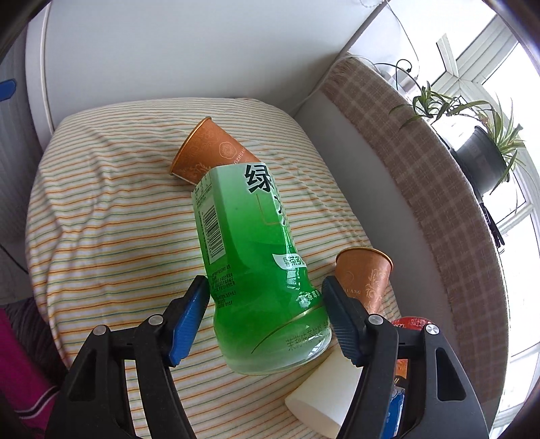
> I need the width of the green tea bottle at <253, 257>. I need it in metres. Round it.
0.05 metres
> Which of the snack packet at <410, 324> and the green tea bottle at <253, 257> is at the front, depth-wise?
the green tea bottle
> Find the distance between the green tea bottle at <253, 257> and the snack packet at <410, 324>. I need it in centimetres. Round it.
23 centimetres
